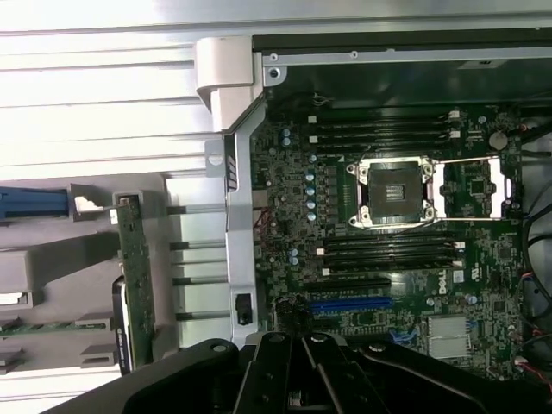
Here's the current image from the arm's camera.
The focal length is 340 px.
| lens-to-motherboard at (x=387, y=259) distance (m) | 0.361 |
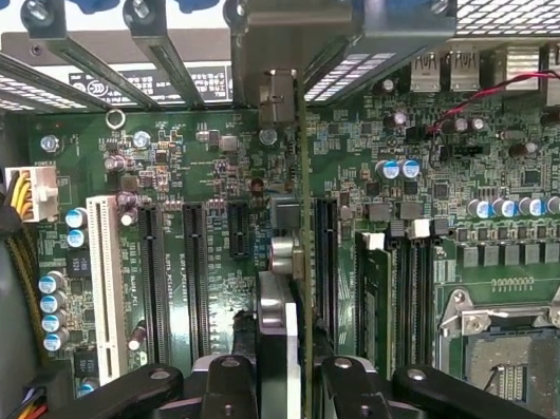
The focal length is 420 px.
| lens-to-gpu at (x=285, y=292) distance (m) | 0.133 |
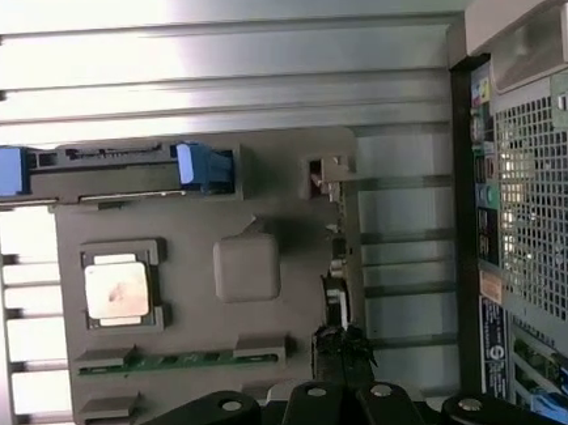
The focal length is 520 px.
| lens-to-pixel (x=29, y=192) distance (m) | 0.225 |
